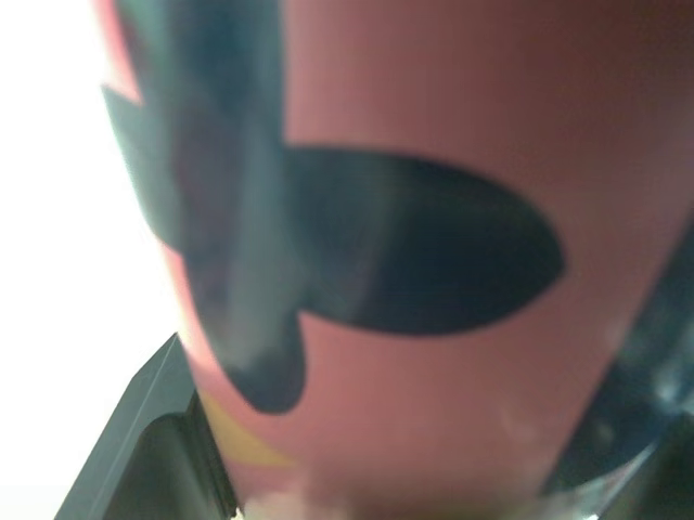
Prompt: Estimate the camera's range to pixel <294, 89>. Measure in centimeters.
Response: 3.6 cm

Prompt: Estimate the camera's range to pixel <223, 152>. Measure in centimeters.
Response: 4.1 cm

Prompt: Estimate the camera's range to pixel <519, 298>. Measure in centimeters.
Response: 4.2 cm

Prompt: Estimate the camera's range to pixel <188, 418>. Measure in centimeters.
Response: 6.3 cm

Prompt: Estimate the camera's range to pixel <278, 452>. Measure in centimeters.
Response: 6.4 cm

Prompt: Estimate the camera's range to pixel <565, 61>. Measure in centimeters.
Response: 3.2 cm

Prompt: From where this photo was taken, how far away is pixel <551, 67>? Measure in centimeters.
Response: 3.2 cm

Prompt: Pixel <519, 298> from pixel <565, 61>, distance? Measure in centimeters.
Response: 2.1 cm

